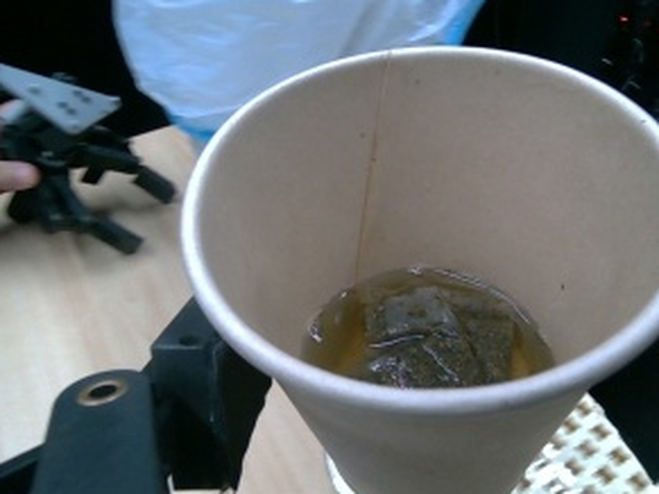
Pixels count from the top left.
**Along the viewing direction, how far away is the spot at pixel x=619, y=198? In millimetres, please. Format: JSON**
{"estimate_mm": 72}

**Compute the depth of the spot at pixel x=370, y=84 in camera coordinates. In millimetres, please. Format: JSON**
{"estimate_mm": 89}

**closer one? the spot at pixel x=657, y=21 / the spot at pixel x=399, y=132
Format: JSON**
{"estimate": "spot at pixel x=399, y=132"}

**Where along the depth axis is the spot at pixel x=533, y=397, counting from the camera? In millimetres, please. Format: JSON**
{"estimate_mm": 45}

**What is the depth value of the spot at pixel x=637, y=239? In millimetres, please. Format: JSON**
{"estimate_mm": 67}

**depth of the spot at pixel x=137, y=334
In millimetres, please. Format: JSON**
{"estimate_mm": 393}

